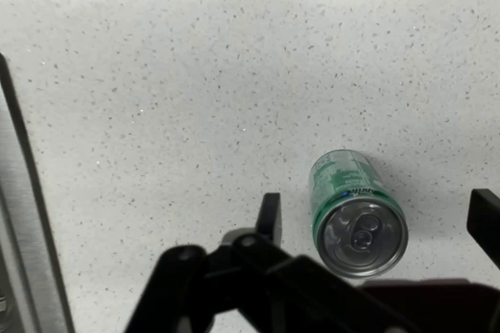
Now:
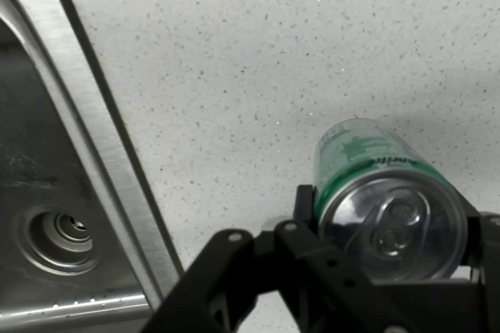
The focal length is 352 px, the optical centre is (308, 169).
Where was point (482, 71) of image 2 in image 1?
hidden
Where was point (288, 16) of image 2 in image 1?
[202, 164]
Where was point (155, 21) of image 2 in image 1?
[82, 150]
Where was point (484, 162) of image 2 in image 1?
hidden
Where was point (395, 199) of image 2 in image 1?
moved
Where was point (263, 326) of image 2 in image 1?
out of view
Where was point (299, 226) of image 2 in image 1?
on the gripper
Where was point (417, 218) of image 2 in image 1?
moved
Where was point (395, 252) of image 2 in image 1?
moved
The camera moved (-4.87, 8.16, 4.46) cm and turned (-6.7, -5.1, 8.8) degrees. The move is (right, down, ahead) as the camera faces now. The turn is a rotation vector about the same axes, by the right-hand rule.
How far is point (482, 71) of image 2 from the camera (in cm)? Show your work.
Same point in image 1: hidden, so can't triangulate
Depth ≈ 26.6 cm
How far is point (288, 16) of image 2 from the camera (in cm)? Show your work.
Same point in image 1: (202, 164)
Lens distortion: small
Corrected for the turn = (202, 164) rotated by (6.7, 5.1, -8.8) degrees = (232, 137)
Parallax in y = 137 - 16 = 121 px
Pixels from centre = 137 - 169 = -32 px
Depth = (focal length × move down - pixels from centre × move ahead) / parallax = (352 × 8.16 - (-32) × 4.46) / 121 = (2872.32 - (-142.72)) / 121 = 3015.04 / 121 = 24.9 cm
